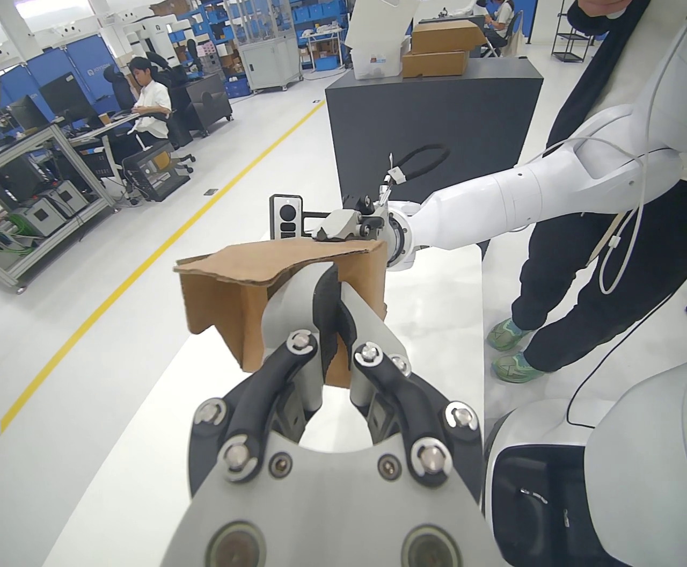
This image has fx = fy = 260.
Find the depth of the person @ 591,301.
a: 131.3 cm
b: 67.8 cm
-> b
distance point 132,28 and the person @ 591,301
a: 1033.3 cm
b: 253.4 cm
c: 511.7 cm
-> c
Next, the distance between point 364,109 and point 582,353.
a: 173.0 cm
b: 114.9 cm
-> b
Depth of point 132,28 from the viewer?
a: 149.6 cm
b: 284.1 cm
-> b
